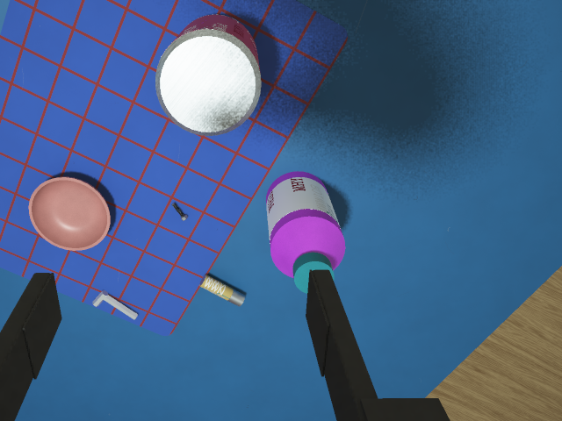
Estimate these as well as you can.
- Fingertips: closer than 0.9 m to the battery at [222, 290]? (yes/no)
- Yes.
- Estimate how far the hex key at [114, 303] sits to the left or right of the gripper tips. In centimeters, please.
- Left by 10 cm.
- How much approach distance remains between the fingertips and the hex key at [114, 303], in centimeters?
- 34 cm.
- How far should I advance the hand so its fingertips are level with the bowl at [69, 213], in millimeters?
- 344 mm.
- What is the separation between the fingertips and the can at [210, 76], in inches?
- 9 in.
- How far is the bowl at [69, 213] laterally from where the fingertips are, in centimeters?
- Left by 14 cm.
